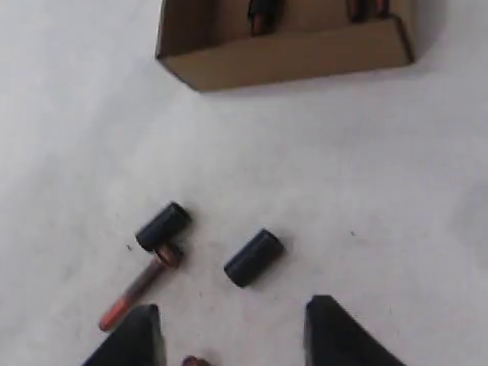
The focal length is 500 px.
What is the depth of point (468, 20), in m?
0.237
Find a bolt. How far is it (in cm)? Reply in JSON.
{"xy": [168, 256], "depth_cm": 26.4}
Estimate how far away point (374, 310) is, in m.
0.226
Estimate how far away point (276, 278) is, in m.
0.245
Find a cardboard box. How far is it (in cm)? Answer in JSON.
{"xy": [195, 27], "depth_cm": 28.9}
